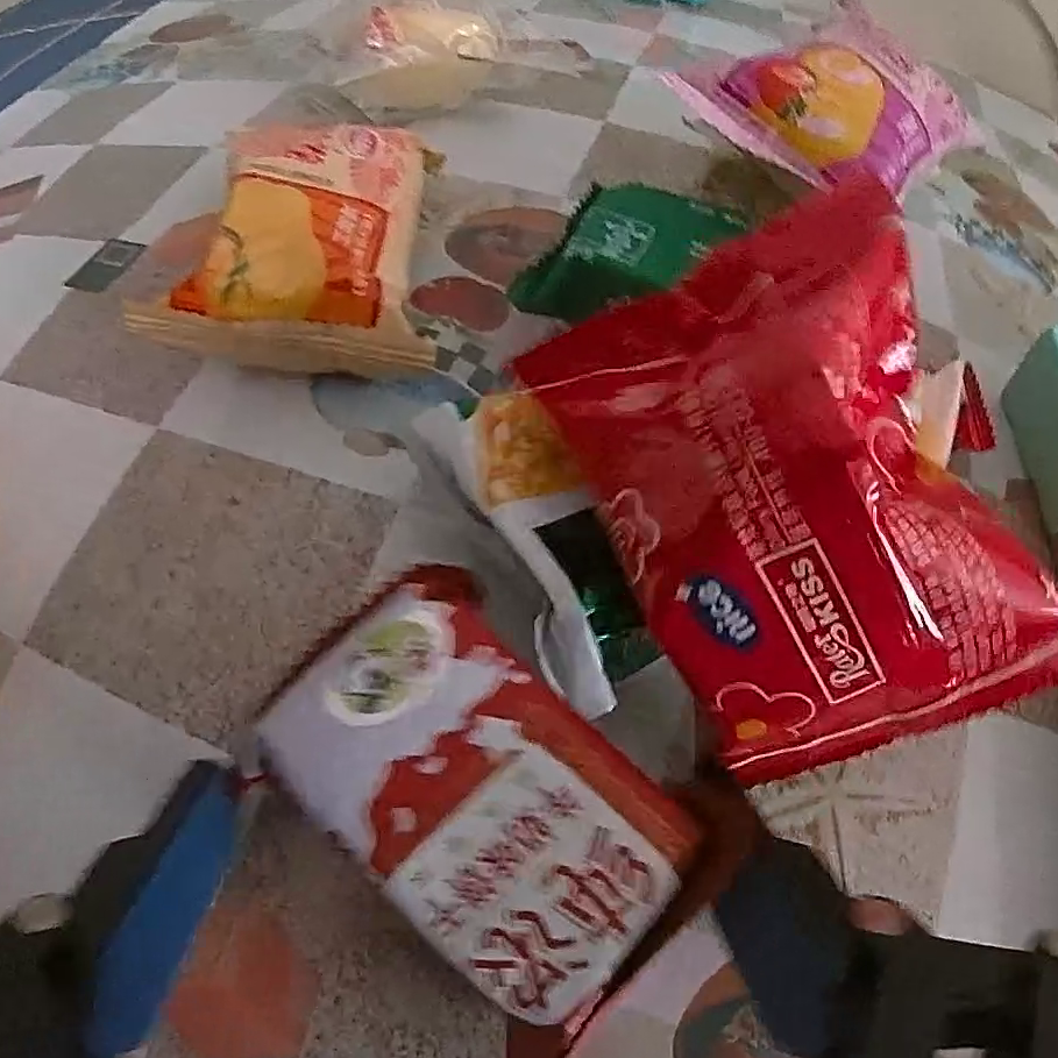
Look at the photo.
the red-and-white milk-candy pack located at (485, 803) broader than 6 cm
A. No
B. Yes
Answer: A. No
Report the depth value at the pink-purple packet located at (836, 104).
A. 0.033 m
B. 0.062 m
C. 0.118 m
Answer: C. 0.118 m
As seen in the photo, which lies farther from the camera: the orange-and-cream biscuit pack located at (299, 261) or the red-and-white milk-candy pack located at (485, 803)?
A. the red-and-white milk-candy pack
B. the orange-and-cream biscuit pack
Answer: B. the orange-and-cream biscuit pack
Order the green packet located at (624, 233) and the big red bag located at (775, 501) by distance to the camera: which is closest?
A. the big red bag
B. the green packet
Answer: A. the big red bag
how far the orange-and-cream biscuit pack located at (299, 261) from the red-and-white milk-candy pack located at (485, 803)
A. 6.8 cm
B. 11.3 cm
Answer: B. 11.3 cm
